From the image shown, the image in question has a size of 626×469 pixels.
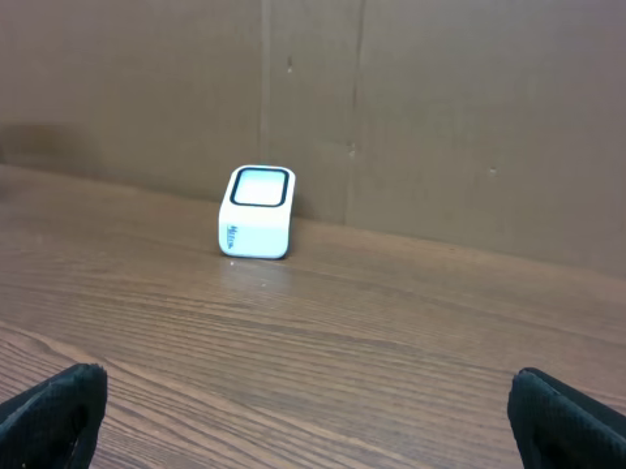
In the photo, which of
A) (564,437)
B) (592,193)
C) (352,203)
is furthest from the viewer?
(352,203)

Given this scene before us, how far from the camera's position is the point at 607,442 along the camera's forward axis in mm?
65

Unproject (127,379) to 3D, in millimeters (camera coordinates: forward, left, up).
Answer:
(345, 153, -119)

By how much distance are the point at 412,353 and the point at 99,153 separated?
26.98 inches

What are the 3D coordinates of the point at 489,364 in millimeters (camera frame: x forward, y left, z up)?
(385, -160, -118)

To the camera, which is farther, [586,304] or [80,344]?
[586,304]

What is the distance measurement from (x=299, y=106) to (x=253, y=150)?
0.348 ft

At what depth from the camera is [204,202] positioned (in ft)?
2.352

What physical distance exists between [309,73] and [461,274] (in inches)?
13.44

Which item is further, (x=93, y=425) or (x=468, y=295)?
(x=468, y=295)

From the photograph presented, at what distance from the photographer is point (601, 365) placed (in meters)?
0.391

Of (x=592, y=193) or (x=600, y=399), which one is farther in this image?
(x=592, y=193)

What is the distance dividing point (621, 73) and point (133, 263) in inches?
23.99

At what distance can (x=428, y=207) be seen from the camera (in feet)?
1.995

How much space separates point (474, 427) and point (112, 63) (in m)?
0.739

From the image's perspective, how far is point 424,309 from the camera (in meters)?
0.460

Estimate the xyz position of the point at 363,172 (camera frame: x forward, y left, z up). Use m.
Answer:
(0.622, -0.073, 0.091)

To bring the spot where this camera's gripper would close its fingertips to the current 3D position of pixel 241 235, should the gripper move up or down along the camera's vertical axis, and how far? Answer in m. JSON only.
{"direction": "up", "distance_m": 0.034}

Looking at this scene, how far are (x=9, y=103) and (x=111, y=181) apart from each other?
0.270 meters

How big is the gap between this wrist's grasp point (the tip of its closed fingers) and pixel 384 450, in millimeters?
240

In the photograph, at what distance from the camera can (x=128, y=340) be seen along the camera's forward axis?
38.9 cm

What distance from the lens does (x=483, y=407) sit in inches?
13.28

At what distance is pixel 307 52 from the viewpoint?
584mm

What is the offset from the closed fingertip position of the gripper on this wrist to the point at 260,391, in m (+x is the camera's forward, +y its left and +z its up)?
(0.246, 0.042, -0.092)

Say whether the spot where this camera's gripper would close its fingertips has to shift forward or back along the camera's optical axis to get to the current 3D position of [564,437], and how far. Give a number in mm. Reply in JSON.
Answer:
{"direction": "back", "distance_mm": 19}

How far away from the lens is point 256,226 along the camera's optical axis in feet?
1.720

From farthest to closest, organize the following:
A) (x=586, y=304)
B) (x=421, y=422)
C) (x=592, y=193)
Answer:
(x=592, y=193) > (x=586, y=304) > (x=421, y=422)
